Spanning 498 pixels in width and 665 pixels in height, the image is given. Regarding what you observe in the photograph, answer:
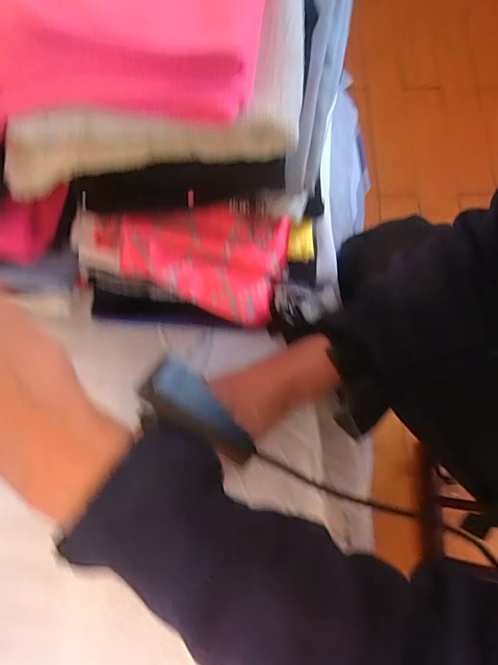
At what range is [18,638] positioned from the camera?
34.6 cm

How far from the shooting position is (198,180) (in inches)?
11.43

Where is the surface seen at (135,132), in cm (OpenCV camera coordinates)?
(-6.5, -11.5, 25.7)

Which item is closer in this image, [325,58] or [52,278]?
[325,58]

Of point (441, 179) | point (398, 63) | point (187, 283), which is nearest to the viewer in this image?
point (187, 283)

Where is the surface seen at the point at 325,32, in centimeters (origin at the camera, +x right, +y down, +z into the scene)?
(5.4, -21.4, 31.7)

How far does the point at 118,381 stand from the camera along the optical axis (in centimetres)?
40.8

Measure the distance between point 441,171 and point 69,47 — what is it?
51.75 inches

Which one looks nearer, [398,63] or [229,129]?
[229,129]

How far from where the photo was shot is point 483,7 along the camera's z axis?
3.447ft

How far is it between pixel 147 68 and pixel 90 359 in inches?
10.37

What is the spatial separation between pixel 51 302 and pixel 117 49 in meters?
0.249

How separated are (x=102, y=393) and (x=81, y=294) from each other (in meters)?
0.094

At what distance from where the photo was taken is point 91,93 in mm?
240

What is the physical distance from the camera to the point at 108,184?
29.1 centimetres

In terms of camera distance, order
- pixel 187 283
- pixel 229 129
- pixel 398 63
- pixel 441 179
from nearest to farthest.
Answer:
1. pixel 229 129
2. pixel 187 283
3. pixel 398 63
4. pixel 441 179

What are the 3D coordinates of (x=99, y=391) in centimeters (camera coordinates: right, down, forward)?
(-13.7, 5.4, 40.7)

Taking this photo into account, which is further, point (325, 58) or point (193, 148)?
point (325, 58)

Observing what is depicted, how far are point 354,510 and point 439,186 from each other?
1221 mm

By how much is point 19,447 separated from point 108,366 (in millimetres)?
222

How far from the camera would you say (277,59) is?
10.10 inches

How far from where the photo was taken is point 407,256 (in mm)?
391

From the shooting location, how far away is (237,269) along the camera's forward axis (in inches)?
12.91
